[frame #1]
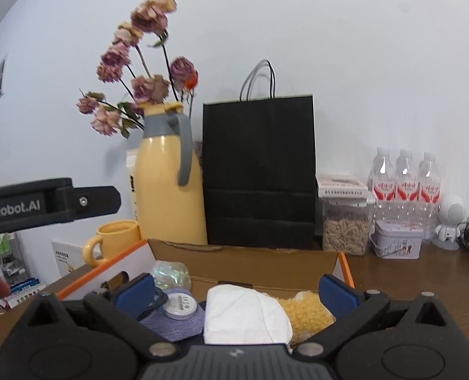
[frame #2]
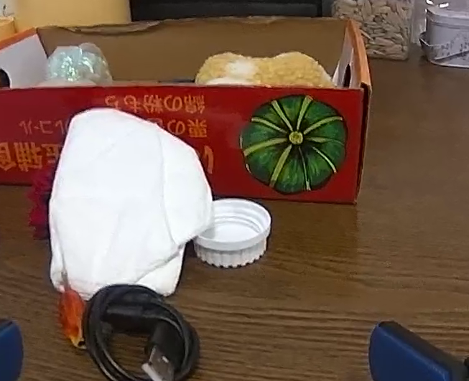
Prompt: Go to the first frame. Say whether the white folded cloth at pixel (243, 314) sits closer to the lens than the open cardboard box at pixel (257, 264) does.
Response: yes

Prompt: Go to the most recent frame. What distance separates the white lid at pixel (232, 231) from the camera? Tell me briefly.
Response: Roughly 0.257 m from the viewpoint.

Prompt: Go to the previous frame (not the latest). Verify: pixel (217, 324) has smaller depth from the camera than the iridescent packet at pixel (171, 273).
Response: yes

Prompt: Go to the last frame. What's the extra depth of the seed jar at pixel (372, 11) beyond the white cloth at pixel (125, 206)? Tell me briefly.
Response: Something like 0.346 m.

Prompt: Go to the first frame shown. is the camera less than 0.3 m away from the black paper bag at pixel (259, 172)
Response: no

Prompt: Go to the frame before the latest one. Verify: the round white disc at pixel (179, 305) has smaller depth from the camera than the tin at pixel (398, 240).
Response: yes

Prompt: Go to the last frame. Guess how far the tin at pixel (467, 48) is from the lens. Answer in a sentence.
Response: I'd estimate 0.585 m.

